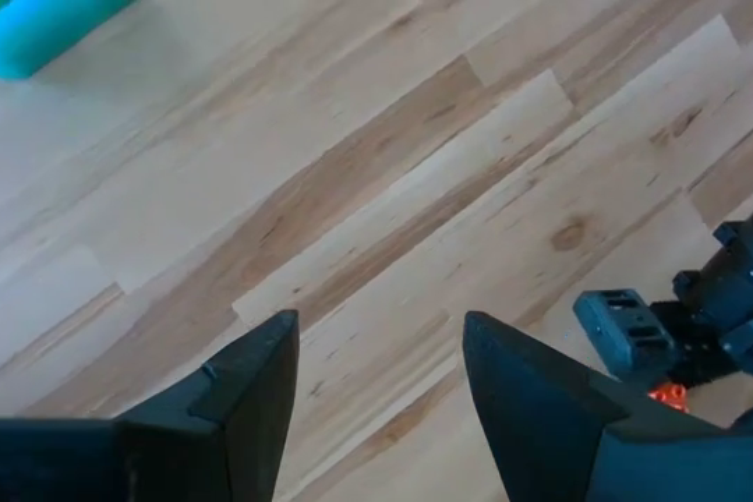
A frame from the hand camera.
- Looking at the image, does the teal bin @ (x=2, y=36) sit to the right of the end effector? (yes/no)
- No.
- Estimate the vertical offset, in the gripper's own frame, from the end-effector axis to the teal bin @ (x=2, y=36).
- Up 82 millimetres.
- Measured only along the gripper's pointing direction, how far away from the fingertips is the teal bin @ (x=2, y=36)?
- Approximately 152 millimetres.
